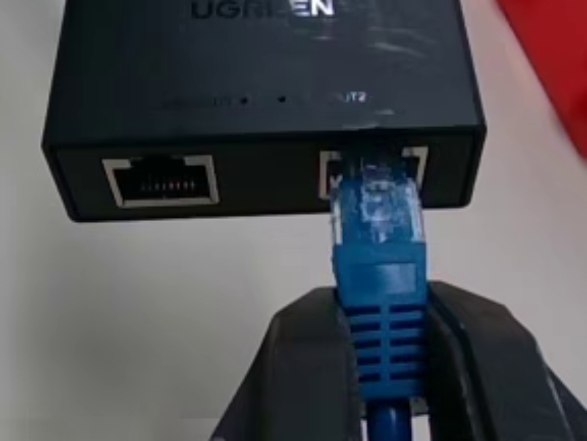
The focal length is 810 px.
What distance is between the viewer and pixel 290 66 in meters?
0.11

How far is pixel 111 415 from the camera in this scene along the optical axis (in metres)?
0.17

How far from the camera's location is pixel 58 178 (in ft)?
0.36

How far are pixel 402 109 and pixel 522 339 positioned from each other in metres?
0.04

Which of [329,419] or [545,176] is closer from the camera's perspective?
[329,419]

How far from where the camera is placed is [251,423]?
0.07 m

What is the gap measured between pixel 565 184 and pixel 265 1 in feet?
0.93

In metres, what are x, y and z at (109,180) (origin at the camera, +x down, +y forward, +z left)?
(-0.005, 0.111, 0.025)

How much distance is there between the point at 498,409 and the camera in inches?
2.72

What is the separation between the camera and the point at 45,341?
0.545 feet

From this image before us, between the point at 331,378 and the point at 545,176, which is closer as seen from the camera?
the point at 331,378

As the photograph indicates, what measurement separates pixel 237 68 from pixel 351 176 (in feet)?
0.07

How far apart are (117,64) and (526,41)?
1.150 feet

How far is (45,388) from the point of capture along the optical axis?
160mm

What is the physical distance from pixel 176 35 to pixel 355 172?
0.107 feet

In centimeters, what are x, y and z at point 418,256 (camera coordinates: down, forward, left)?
(0.4, 9.8, -1.5)

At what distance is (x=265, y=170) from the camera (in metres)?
0.11

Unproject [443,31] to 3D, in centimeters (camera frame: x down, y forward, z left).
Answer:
(-2.7, 11.7, -2.2)

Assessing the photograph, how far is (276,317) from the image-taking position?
0.282ft
